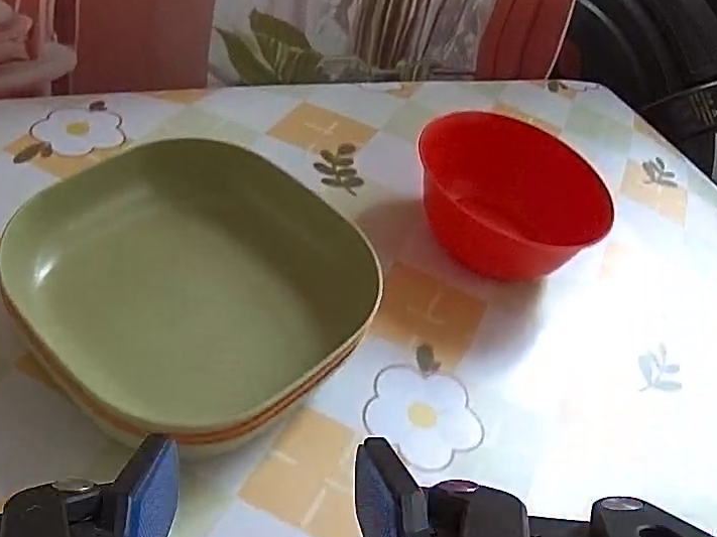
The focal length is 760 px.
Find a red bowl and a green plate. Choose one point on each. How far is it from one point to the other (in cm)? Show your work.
Red bowl: at (508, 199), depth ≈ 45.8 cm
Green plate: at (184, 277), depth ≈ 36.1 cm
Difference in the image plane ≈ 19.9 cm
Depth difference = 45.8 - 36.1 = 9.7 cm
Distance = sqrt(difference in the image plane^2 + depth difference^2) = sqrt(19.9^2 + 9.7^2) = 22.1 cm
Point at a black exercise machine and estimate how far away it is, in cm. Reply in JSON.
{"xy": [666, 27], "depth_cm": 72.4}
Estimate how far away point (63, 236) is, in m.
0.348
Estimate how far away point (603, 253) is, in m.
0.452
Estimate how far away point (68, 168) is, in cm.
42.2
